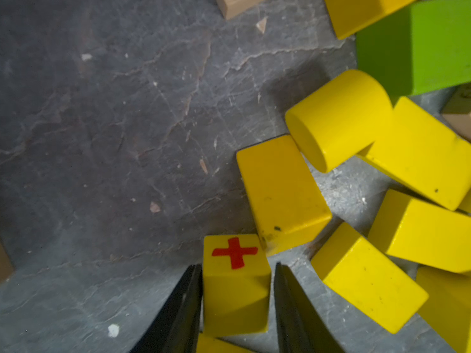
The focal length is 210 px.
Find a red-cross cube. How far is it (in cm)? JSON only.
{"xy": [235, 296], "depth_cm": 8.7}
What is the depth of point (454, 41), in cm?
7.4
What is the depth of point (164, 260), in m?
0.109
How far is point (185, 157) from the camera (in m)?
0.100
